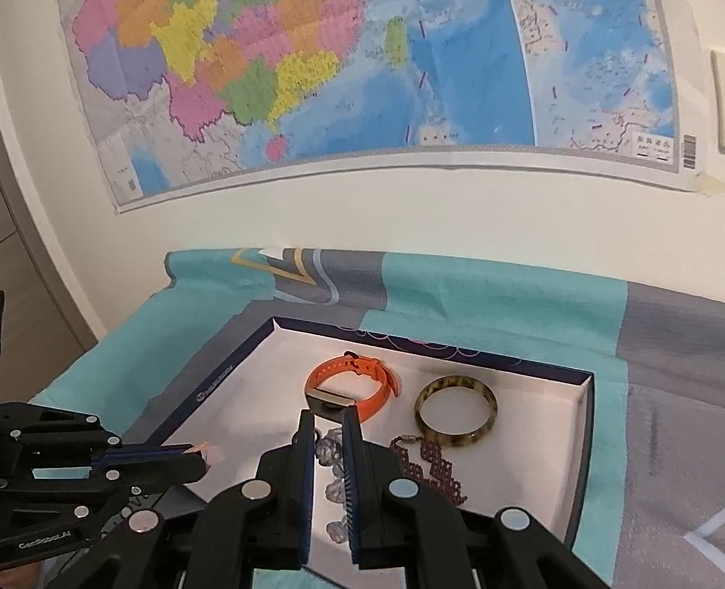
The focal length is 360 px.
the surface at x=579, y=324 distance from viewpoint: 0.302 meters
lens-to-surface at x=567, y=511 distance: 0.160 meters
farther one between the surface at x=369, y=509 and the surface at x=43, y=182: The surface at x=43, y=182
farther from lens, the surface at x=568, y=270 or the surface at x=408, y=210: The surface at x=408, y=210
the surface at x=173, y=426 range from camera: 0.259 meters
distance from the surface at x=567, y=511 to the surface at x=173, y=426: 0.300 meters
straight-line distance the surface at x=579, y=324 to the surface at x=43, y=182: 1.462 meters
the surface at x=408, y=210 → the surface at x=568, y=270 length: 0.171 meters
